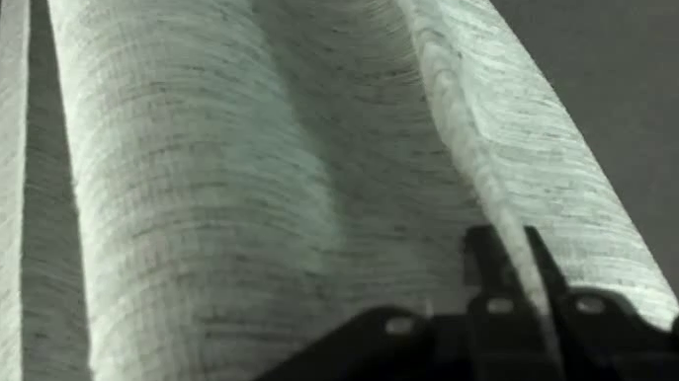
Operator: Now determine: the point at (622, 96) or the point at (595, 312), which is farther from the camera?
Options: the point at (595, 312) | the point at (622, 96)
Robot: the point at (622, 96)
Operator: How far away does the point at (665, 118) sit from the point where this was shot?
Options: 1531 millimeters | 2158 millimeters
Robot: 2158 millimeters
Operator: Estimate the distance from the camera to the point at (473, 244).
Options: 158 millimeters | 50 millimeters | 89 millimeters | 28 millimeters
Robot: 158 millimeters
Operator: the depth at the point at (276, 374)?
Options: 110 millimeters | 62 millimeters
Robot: 110 millimeters
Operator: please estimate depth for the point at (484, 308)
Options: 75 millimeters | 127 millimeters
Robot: 127 millimeters
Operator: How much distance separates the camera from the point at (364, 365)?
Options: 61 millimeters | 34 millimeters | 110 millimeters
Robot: 110 millimeters
